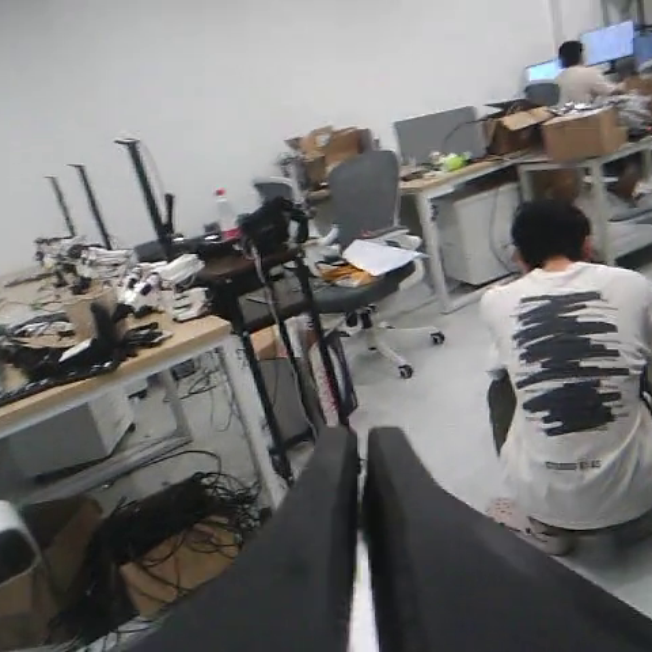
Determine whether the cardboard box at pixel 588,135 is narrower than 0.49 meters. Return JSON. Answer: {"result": true}
